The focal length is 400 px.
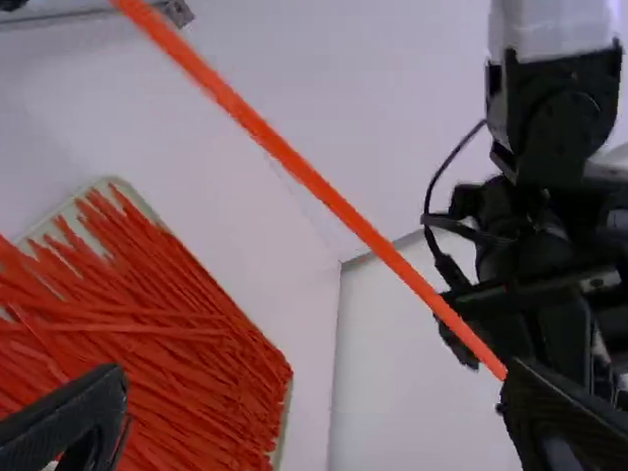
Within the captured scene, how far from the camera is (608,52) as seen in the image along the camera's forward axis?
0.682ft

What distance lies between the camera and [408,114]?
0.782 m

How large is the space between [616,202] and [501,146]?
78 mm

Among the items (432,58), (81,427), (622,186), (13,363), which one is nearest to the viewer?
(81,427)

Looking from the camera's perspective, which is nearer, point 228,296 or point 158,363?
point 158,363

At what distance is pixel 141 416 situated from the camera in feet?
1.125

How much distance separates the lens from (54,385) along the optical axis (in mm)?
294

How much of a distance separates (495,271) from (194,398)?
0.317 metres

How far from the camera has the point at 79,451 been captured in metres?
0.081

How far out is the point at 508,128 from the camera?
0.234 metres

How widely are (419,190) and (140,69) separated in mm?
585

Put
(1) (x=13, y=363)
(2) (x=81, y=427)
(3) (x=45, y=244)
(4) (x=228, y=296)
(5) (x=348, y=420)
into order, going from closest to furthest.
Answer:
(2) (x=81, y=427), (1) (x=13, y=363), (3) (x=45, y=244), (4) (x=228, y=296), (5) (x=348, y=420)

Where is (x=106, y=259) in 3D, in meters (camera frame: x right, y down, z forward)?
(-0.200, 0.023, 0.382)

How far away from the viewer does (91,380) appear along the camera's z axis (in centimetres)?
8.2

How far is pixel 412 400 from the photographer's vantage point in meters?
0.627

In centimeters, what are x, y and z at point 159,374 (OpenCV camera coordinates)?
(-14.7, 13.2, 37.6)

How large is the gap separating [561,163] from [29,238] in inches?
15.58

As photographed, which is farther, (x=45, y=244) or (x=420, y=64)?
(x=420, y=64)

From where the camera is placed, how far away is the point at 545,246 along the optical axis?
21.3 centimetres

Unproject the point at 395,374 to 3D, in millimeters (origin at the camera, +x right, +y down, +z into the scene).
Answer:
(141, 240, 683)

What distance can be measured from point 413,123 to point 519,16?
592 mm

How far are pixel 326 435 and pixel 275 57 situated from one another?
2.172ft

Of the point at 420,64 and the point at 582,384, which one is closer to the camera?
the point at 582,384
